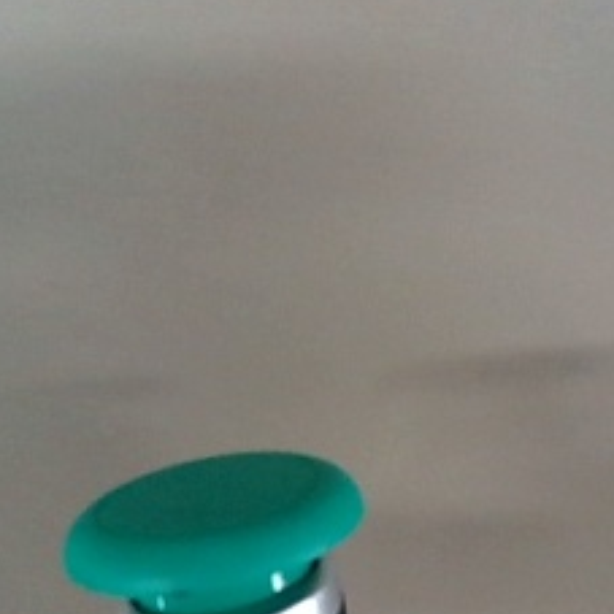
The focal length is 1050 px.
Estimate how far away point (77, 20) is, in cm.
18.8
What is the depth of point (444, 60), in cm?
18.5
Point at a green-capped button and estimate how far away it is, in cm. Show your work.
Pixel: (212, 539)
Edge pixels: (71, 576), (360, 504)
Apparent span = √((360 - 71)² + (576 - 504)²) = 298 px
Physical span ≈ 3.6 cm
Depth = focal length · physical span / apparent span = 1050 · 3.6 / 298 = 12.7 cm
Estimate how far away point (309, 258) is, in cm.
19.9
